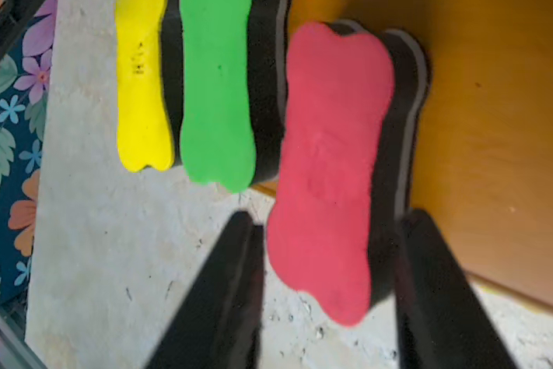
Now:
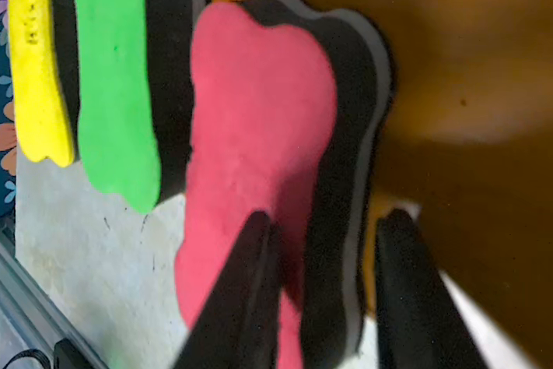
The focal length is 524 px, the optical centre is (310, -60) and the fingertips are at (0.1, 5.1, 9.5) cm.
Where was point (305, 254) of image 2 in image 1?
[370, 192]
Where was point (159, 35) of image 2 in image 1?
[255, 55]
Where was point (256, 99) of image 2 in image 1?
[336, 86]
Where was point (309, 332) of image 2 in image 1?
[374, 251]
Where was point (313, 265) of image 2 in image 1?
[376, 200]
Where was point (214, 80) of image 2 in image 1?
[304, 76]
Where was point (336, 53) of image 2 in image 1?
[394, 51]
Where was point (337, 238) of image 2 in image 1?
[391, 185]
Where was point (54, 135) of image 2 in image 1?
[156, 145]
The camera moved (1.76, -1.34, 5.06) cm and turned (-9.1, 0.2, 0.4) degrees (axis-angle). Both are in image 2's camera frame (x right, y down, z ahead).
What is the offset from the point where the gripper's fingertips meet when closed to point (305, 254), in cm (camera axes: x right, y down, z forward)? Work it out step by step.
In image 1: (370, 192)
Lens distortion: small
With the camera's turn undone = (370, 192) rotated by (9.1, -0.2, -0.4) degrees = (366, 96)
Shift in y = 96 - 254 = -158 px
Pixels from centre = 96 - (-60) = 156 px
Depth = (focal length * move down - pixels from centre * move ahead) / shift = (524 * (-1.34) - 156 * 5.06) / (-158) = (-702.16 - 789.36) / (-158) = -1491.52 / (-158) = 9.4 cm
Right of the camera: about -0.1 cm
Down from the camera: about 5.3 cm
Offset = (right, down, depth) - fingertips = (-0.1, 5.3, 9.4) - (0.1, 5.1, 9.5) = (-0.2, 0.2, -0.1) cm
Between the fingers? yes
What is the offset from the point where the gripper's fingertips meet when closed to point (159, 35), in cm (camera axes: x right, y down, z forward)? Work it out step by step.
In image 1: (255, 55)
Lens distortion: small
With the camera's turn undone = (255, 55) rotated by (9.1, -0.2, -0.4) degrees = (255, -30)
Shift in x = 255 - 159 = 96 px
Pixels from centre = 255 - 310 = -55 px
Depth = (focal length * move right - pixels from centre * move ahead) / shift = (524 * 1.76 - (-55) * 5.06) / 96 = (922.24 - (-278.3)) / 96 = 1200.54 / 96 = 12.5 cm
Right of the camera: about -3.6 cm
Down from the camera: about 2.1 cm
Offset = (right, down, depth) - fingertips = (-3.6, 2.1, 12.5) - (0.1, 5.1, 9.5) = (-3.7, -3.0, 3.0) cm
Between the fingers? no
